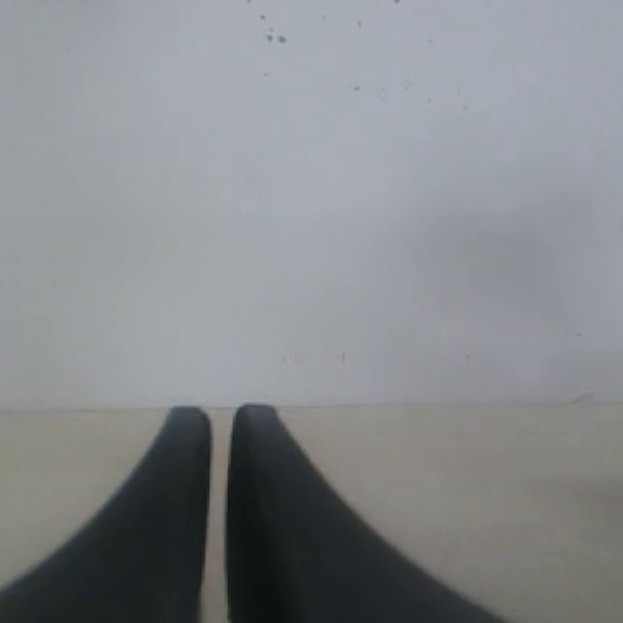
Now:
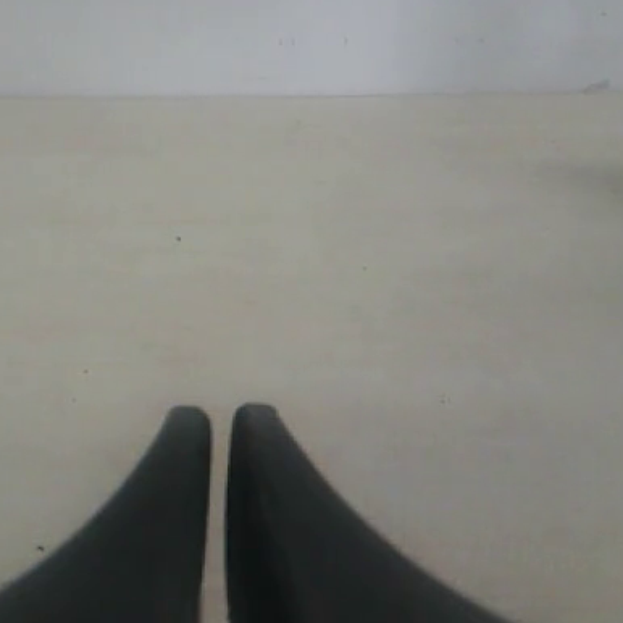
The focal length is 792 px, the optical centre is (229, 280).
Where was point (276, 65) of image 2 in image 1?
[283, 376]
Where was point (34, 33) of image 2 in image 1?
[63, 349]
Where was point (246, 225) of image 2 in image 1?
hidden
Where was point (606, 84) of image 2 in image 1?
[593, 395]
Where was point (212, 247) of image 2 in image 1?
hidden
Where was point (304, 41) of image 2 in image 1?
[308, 355]
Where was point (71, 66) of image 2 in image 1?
[95, 378]
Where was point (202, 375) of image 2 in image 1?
out of view
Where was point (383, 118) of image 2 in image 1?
[385, 427]
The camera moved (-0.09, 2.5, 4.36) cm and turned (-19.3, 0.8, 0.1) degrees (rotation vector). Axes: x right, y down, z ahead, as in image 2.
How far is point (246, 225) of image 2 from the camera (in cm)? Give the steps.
In image 1: hidden, so can't triangulate
Depth ≈ 51.7 cm
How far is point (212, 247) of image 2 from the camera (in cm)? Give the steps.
In image 1: hidden, so can't triangulate
Depth ≈ 49.3 cm
